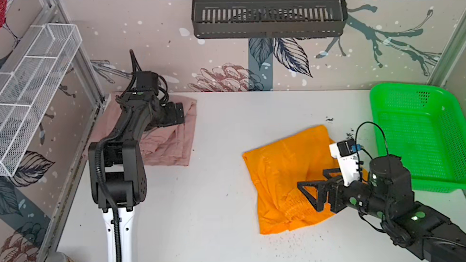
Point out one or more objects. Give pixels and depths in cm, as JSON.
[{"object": "black hanging wire basket", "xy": [228, 15], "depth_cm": 107.6}]
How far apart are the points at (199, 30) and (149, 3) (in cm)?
21.2
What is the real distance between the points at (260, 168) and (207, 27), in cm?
41.1
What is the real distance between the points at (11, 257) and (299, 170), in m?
0.745
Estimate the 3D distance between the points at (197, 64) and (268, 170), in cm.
45.1
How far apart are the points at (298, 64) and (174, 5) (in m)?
0.450
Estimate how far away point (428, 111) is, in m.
1.136
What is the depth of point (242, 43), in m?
1.116
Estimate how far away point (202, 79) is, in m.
1.223
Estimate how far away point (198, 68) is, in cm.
119.3
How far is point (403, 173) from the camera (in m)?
0.606
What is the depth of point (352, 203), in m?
0.700
